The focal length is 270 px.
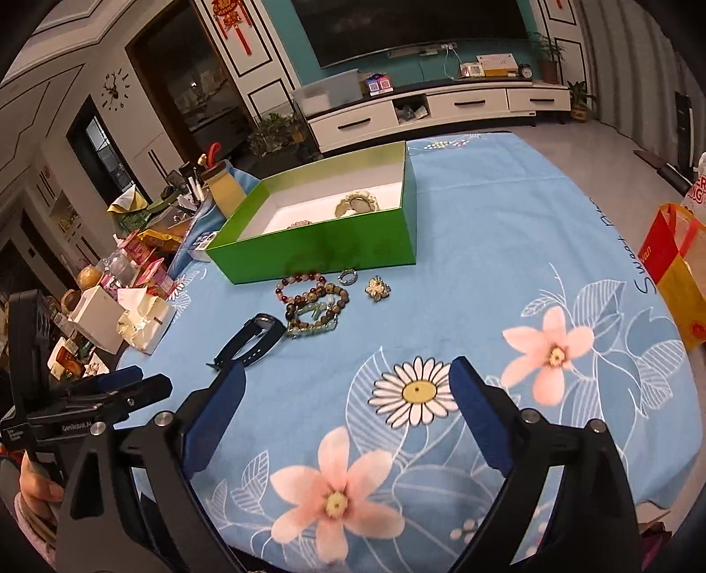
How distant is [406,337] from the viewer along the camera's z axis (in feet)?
0.77

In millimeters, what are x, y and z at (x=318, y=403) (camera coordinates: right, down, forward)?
(-27, 100, 218)

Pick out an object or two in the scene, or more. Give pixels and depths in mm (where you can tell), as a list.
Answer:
- red bead bracelet [300,284]
- TV cabinet [441,108]: 1478 mm
- open green box [318,254]: 307 mm
- gold brooch [377,289]: 270 mm
- dark watch [254,337]
- small ring [347,277]

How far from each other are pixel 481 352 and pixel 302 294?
0.687ft

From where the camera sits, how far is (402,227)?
0.845 ft

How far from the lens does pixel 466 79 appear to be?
1.32 meters

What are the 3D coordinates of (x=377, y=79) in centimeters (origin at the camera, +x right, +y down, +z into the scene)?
(19.5, -141.4, 144.5)

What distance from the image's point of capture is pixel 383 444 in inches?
6.95

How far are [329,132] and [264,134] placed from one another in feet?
1.72

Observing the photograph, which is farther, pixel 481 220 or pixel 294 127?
pixel 294 127

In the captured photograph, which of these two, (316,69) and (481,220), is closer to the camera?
(481,220)

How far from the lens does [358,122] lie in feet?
5.32

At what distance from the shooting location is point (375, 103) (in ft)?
4.94

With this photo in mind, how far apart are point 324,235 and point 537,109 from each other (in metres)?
2.12

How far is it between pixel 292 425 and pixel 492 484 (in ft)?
0.55

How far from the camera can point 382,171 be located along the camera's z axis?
1.364ft

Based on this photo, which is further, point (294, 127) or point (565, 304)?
point (294, 127)

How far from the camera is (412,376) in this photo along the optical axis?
0.21 m
